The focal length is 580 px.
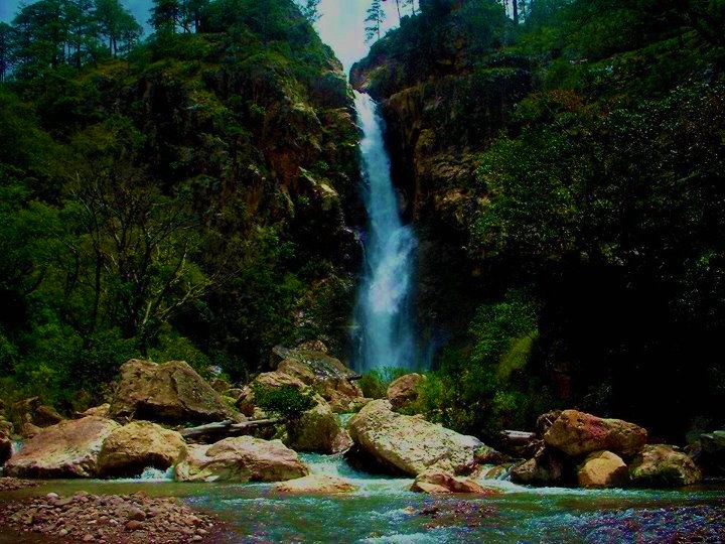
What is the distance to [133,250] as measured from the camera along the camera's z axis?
2255cm

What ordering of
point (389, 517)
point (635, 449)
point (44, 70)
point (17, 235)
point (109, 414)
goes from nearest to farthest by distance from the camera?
point (389, 517), point (635, 449), point (109, 414), point (17, 235), point (44, 70)

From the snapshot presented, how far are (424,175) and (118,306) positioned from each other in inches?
759

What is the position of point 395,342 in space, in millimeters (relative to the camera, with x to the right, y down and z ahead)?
(1758, 3759, 31078)

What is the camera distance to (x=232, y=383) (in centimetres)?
2595

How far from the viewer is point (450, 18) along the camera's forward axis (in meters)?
40.2

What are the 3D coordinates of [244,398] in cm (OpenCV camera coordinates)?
(-357, 381, 1747)

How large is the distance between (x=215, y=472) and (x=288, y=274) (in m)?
22.9

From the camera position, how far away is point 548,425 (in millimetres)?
11398

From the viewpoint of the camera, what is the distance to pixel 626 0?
9.96m

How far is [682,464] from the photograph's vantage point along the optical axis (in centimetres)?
898

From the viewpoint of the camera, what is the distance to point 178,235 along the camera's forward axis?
26578mm

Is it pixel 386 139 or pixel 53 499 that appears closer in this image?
pixel 53 499

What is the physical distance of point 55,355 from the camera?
17859 millimetres

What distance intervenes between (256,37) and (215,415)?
114 ft

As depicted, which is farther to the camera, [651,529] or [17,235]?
[17,235]

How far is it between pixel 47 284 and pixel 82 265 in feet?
4.80

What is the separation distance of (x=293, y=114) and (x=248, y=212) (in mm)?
7240

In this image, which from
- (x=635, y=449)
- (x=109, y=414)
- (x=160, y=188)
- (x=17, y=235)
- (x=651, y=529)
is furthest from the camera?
(x=160, y=188)

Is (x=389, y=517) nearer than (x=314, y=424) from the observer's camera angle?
Yes

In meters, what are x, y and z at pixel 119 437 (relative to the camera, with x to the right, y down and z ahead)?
(-4.50, 3.07, 10.71)

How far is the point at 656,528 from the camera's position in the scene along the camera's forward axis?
5.78 m

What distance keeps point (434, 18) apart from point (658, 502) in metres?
39.8
